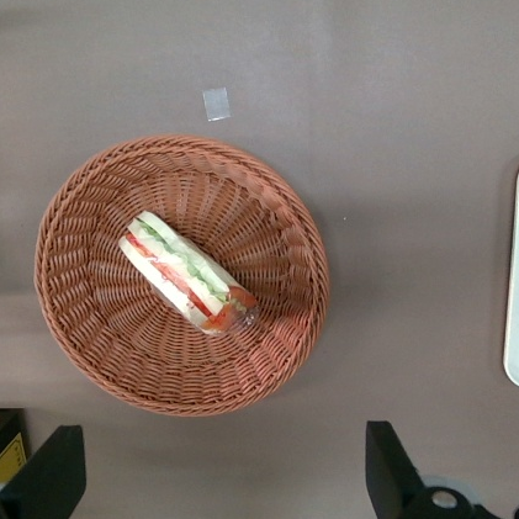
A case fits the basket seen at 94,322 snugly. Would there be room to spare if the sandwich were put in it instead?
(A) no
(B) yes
(B)
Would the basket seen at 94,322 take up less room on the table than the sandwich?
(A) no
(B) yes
(A)
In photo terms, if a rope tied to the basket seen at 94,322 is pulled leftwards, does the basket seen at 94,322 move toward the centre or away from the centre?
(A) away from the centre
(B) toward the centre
(A)
